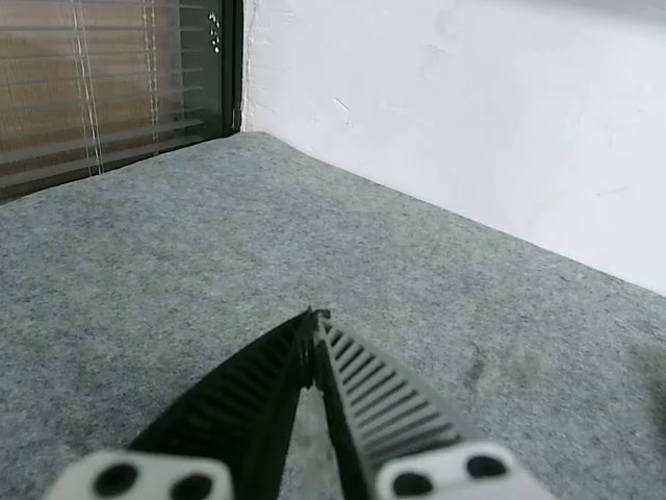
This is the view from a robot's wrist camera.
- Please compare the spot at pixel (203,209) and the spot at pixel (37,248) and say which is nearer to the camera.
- The spot at pixel (37,248)
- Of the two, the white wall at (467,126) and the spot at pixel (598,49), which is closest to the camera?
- The spot at pixel (598,49)
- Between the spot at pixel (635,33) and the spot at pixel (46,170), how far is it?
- 48.8 centimeters
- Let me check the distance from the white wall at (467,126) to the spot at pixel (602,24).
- 12.4 centimeters
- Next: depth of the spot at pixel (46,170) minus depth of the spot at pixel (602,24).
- 7.2 centimeters
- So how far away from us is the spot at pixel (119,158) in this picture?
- 47.3 centimeters
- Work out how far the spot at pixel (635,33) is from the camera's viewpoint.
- 33.9 centimeters
